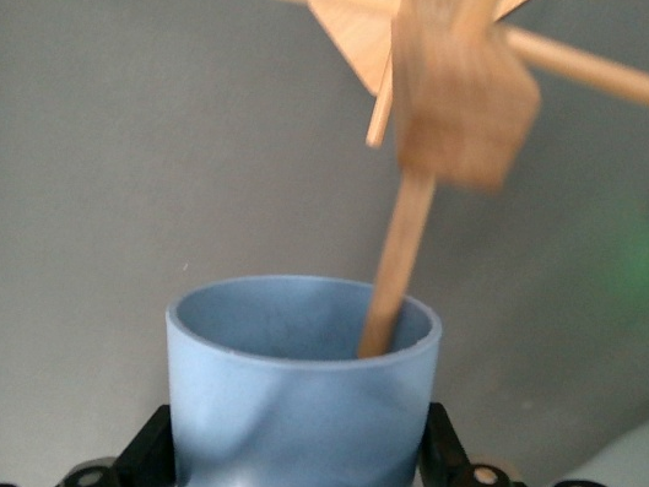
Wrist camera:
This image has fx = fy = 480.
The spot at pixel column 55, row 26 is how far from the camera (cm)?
Roughly 44.0 centimetres.

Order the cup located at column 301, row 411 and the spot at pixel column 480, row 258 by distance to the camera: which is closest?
It's the cup located at column 301, row 411.

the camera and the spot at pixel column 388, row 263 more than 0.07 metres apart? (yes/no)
yes

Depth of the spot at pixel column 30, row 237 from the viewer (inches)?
Roughly 23.5 inches.

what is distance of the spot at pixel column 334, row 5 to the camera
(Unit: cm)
Maybe 40.1 centimetres.

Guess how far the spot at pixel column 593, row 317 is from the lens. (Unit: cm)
About 57.8 centimetres from the camera.

